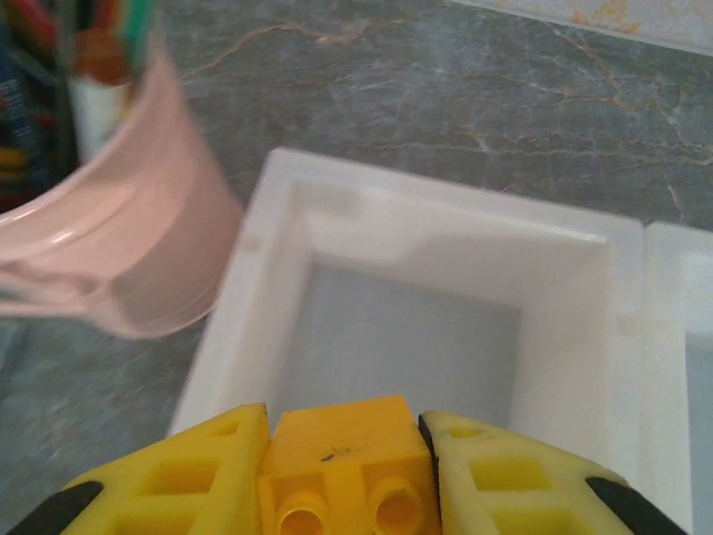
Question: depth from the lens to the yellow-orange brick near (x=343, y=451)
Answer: I'd estimate 3.1 inches.

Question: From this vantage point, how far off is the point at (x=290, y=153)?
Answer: Estimated at 5.7 inches.

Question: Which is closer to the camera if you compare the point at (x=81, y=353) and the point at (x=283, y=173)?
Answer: Pretty sure it's the point at (x=283, y=173).

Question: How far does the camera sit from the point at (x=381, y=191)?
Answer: 5.5 inches, roughly.

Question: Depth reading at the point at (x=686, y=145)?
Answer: 9.3 inches from the camera.

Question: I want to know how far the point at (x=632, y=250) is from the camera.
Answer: Around 5.3 inches.

